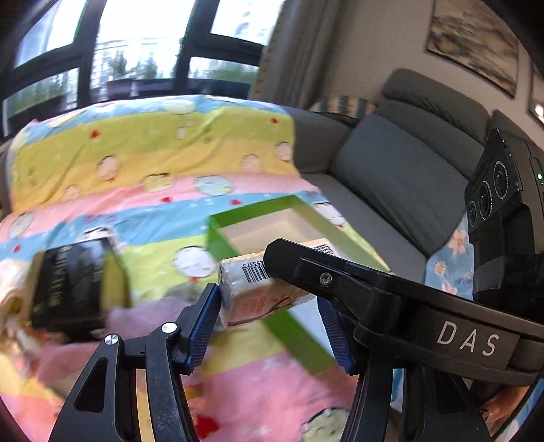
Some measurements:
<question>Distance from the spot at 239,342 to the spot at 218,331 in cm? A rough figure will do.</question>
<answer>3 cm.</answer>
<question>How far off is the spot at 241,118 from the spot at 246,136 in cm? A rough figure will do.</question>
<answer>6 cm.</answer>
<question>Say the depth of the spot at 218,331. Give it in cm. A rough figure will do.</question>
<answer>25 cm.</answer>
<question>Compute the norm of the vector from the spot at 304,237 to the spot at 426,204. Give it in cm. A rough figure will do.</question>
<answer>48 cm.</answer>
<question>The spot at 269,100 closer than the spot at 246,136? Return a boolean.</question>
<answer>False</answer>
